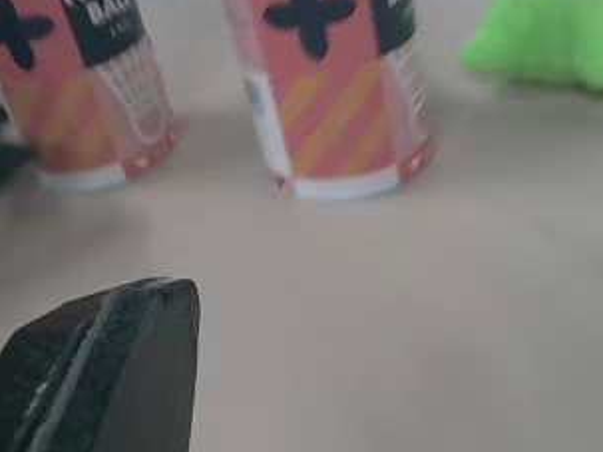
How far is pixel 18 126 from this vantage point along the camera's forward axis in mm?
342

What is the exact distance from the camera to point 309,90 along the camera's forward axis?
0.915 ft

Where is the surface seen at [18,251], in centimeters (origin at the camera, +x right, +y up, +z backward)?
(-11.3, -1.0, -32.9)

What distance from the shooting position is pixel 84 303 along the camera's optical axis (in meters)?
0.08

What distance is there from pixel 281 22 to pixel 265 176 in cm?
8.9

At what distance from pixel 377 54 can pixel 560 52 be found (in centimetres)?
9.7

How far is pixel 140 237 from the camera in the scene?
320mm

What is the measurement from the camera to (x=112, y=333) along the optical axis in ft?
0.25

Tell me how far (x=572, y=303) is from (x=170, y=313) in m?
0.17

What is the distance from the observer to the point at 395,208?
0.30 meters

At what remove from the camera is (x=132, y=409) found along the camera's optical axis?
7.3 centimetres

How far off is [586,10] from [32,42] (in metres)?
0.22

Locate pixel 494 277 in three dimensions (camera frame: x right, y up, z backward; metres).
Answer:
(0.063, -0.017, -0.251)

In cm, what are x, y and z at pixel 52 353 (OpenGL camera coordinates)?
(-2.2, -1.1, -7.3)

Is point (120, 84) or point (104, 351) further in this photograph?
point (120, 84)

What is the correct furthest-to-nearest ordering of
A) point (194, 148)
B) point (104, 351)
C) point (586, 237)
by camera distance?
point (194, 148) → point (586, 237) → point (104, 351)

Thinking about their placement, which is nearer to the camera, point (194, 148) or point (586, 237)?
point (586, 237)

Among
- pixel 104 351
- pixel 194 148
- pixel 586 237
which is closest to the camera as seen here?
pixel 104 351

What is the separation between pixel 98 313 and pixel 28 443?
0.02 m

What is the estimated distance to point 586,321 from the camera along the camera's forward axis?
22.1 centimetres

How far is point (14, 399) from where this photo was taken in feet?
0.22

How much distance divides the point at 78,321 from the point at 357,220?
225 millimetres
